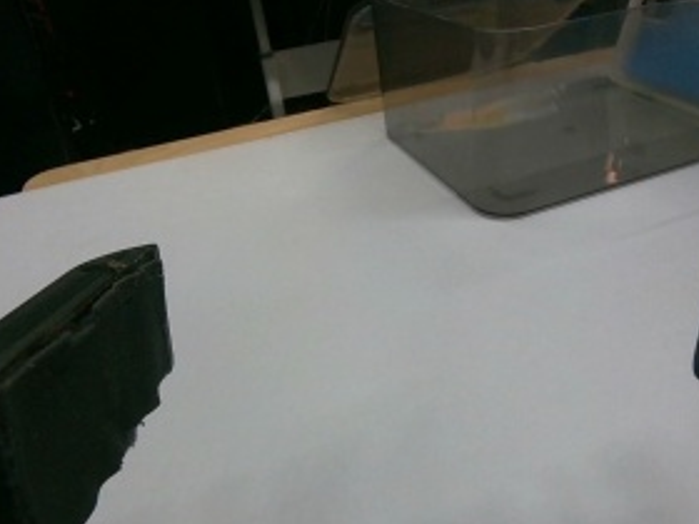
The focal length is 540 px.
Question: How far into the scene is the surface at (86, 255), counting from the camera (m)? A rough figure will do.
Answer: I'd estimate 0.32 m.

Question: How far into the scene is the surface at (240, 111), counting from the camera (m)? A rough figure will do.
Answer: I'd estimate 1.73 m.

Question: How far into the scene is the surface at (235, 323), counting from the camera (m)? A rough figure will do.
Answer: I'd estimate 0.25 m.

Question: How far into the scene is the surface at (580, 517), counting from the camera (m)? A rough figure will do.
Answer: I'd estimate 0.15 m.

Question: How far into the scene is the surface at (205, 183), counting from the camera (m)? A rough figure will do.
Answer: I'd estimate 0.38 m.

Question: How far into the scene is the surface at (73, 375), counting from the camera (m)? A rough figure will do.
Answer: I'd estimate 0.07 m.

